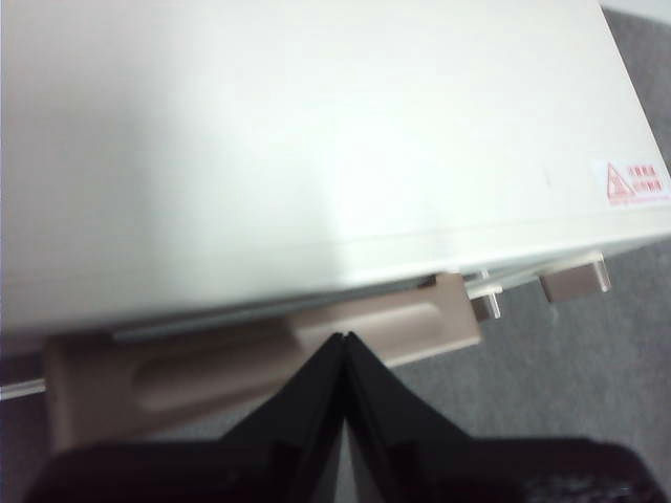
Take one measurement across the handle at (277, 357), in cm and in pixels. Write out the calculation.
Physical span ~ 13.7 cm
Endpoints: (47, 397), (477, 324)
Apparent span = sqrt((477 - 47)**2 + (397 - 324)**2) = 436 px
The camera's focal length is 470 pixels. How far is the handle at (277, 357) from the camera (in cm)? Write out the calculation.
Depth = focal length * physical span / apparent span = 470 * 13.7 / 436 = 14.8 cm
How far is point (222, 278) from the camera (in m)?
0.129
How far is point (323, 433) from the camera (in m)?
0.091
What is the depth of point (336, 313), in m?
0.152
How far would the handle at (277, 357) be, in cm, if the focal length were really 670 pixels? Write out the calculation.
Depth = focal length * physical span / apparent span = 670 * 13.7 / 436 = 21.1 cm
